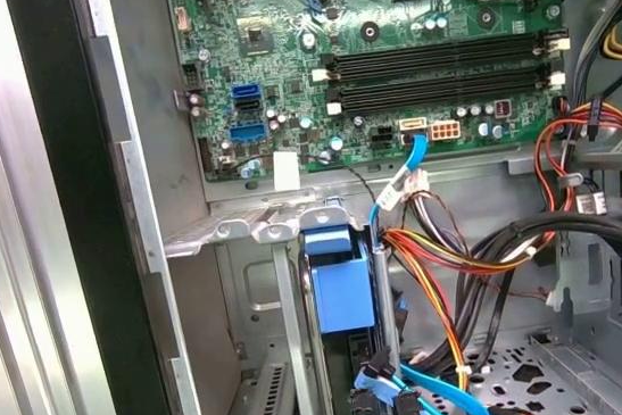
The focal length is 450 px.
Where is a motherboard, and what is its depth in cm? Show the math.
Location: (329, 66)
Opposite edges: (183, 75), (561, 75)
Size in the image = 561 - 183 = 378 px
Physical size ~ 23.9 cm
Depth = focal length * physical size / size in the image = 450 * 23.9 / 378 = 28.5 cm
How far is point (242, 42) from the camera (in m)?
0.29
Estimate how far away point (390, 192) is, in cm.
26.1
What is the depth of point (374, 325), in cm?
18.6
